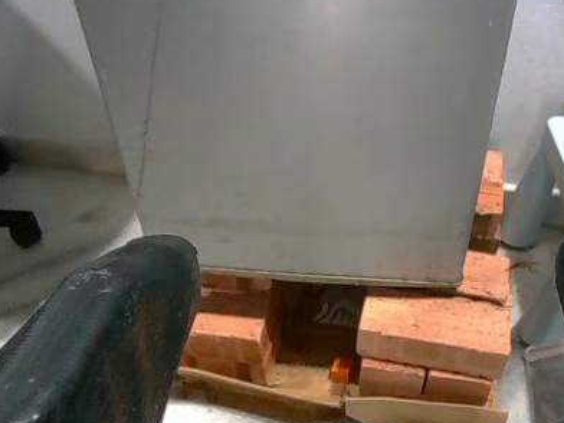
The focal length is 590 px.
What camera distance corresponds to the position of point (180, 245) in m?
0.095

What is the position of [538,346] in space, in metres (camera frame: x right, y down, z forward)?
(0.439, 0.231, 0.952)

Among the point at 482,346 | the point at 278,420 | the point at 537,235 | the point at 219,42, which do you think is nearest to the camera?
the point at 219,42

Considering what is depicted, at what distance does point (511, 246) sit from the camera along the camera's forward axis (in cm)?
115.0

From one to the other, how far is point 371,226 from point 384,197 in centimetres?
5.2

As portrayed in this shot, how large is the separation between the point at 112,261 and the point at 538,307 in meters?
1.002

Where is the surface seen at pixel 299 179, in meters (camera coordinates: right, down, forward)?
(0.023, -0.040, 0.737)

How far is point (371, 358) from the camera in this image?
829 millimetres

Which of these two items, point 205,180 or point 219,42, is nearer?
point 219,42

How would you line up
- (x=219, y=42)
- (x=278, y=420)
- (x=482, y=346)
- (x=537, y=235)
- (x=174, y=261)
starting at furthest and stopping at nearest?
1. (x=537, y=235)
2. (x=278, y=420)
3. (x=482, y=346)
4. (x=219, y=42)
5. (x=174, y=261)

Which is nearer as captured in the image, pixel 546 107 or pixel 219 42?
pixel 219 42

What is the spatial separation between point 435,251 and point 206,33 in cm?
40.2

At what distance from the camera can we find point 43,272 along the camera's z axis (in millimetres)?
1218

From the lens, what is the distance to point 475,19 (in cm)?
57.2

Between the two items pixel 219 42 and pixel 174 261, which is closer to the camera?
pixel 174 261

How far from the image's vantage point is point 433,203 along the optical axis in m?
0.731

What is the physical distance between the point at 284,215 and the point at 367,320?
0.624 feet

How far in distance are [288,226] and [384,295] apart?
0.179 m

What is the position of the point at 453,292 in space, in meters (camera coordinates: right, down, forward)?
(0.251, 0.119, 0.830)

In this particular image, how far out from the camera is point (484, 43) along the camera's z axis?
0.587m

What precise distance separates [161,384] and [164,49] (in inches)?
24.12

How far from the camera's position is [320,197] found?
0.751 meters

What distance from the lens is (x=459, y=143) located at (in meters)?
0.666
